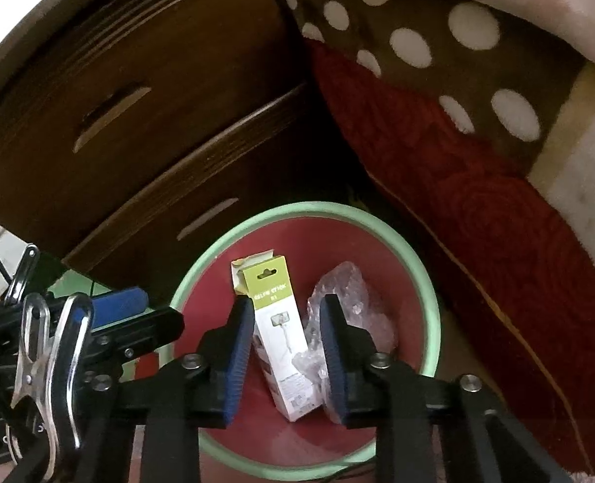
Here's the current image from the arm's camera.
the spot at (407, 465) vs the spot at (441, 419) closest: the spot at (407, 465)
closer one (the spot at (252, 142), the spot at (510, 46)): the spot at (510, 46)
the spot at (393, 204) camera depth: 332 mm
